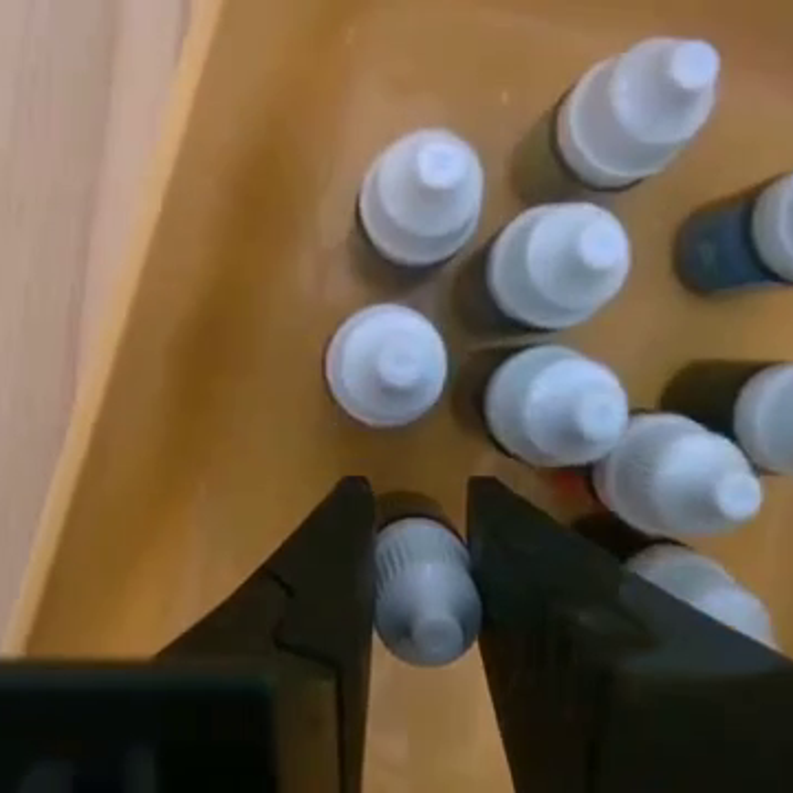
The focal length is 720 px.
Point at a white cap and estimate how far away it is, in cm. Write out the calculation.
Position in the image: (421, 186)
Edges: (360, 197), (481, 197)
Size in the image = 481 - 360 = 121 px
Real size: about 1.7 cm
Distance = focal length * real size / size in the image = 720 * 1.7 / 121 = 10.1 cm
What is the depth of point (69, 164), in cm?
13.0
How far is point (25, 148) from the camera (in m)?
0.130
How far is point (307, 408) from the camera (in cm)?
12.8
